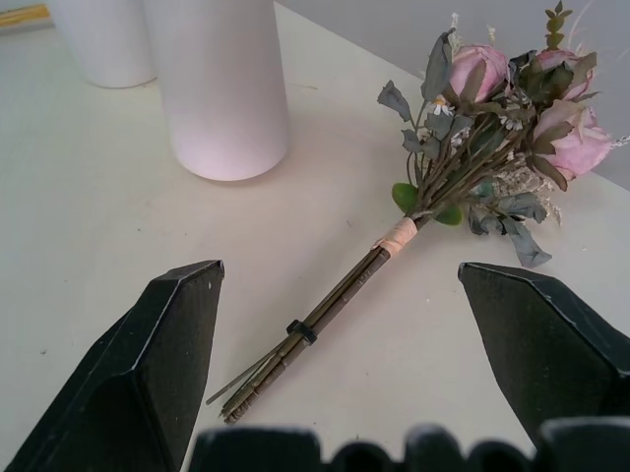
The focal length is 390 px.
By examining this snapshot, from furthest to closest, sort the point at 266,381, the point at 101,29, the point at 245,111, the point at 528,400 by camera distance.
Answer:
1. the point at 101,29
2. the point at 245,111
3. the point at 266,381
4. the point at 528,400

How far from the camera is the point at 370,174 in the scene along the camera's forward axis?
27.9 cm

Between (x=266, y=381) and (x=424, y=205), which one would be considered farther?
(x=424, y=205)

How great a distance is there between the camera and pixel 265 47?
0.21m

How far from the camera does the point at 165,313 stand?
0.07 metres

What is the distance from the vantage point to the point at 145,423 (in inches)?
2.38

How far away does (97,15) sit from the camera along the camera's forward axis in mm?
267

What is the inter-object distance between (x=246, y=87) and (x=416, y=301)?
15.2 centimetres

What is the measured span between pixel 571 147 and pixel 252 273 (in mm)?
199

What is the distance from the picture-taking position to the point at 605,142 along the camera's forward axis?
222 mm

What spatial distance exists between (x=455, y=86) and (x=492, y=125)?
3.2 cm

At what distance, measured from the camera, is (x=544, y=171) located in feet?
0.75

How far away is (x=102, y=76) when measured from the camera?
300mm

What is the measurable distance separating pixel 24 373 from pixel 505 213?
0.27m

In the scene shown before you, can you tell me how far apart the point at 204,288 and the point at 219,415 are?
0.368 ft

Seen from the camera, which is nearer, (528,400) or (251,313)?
(528,400)

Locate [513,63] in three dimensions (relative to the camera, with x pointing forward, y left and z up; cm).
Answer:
(22.4, -11.9, 10.1)

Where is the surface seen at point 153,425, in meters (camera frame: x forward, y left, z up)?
(0.061, 0.025, -0.030)

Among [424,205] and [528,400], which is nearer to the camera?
[528,400]

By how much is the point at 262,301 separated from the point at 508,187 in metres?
0.17

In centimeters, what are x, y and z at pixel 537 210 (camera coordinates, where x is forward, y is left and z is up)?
(23.4, -13.8, 1.6)

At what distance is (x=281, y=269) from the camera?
22.5 centimetres

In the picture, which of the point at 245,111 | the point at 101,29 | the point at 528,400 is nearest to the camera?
the point at 528,400
